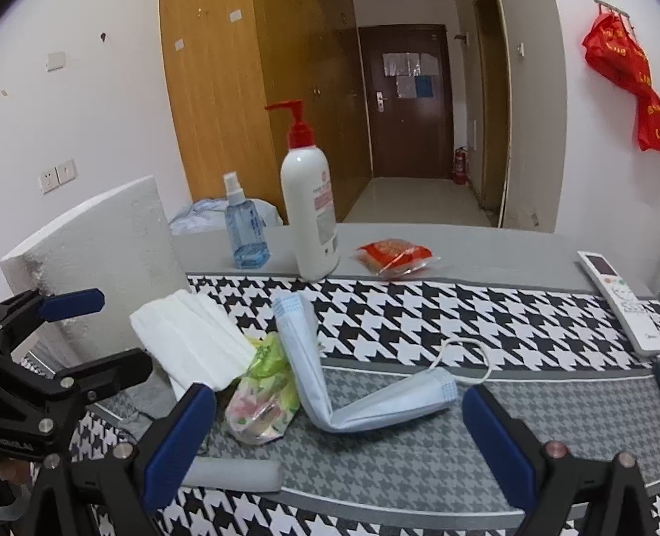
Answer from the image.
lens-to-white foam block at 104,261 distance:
8.7 inches
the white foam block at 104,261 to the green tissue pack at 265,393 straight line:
7.8 inches
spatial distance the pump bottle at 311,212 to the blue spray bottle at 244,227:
4.4 inches
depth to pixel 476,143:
102.9 inches
